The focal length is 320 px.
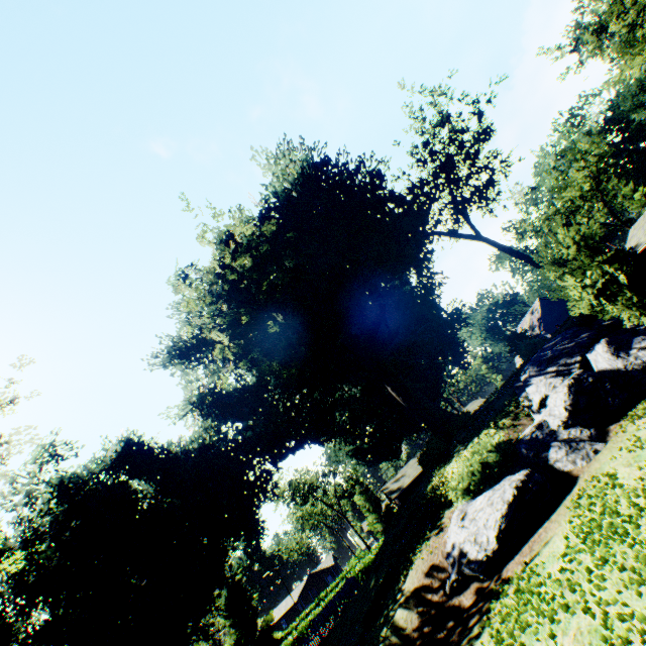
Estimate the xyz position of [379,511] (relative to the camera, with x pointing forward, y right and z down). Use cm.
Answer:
(6569, 1139, 3828)

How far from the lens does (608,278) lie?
9.08m

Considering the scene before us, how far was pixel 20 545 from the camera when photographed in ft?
81.5

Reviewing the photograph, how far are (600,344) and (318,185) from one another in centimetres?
2060

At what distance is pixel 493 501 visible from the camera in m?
9.95

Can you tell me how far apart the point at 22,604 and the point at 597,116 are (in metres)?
115

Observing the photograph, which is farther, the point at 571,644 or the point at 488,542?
the point at 488,542

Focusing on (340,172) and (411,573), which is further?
(340,172)

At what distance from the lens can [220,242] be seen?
31234 mm

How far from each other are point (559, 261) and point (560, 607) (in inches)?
343

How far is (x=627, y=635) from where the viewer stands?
12.9 ft

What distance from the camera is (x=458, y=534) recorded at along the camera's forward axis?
10.1 m

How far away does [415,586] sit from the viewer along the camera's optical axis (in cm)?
1027

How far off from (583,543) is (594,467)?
11.6 ft

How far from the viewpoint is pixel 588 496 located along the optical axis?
7629mm

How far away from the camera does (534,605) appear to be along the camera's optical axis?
6.01 m

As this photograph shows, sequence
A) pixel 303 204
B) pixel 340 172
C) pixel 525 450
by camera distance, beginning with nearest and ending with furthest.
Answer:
1. pixel 525 450
2. pixel 303 204
3. pixel 340 172

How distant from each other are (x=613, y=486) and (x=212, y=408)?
87.9 ft

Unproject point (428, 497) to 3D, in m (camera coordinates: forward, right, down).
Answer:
(15.64, 5.11, 8.43)

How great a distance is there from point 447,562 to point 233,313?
21.4 m

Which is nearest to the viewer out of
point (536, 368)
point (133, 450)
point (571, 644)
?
point (571, 644)

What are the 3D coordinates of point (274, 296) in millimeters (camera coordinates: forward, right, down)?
(27047, -4099, -2240)

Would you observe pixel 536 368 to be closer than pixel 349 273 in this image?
Yes
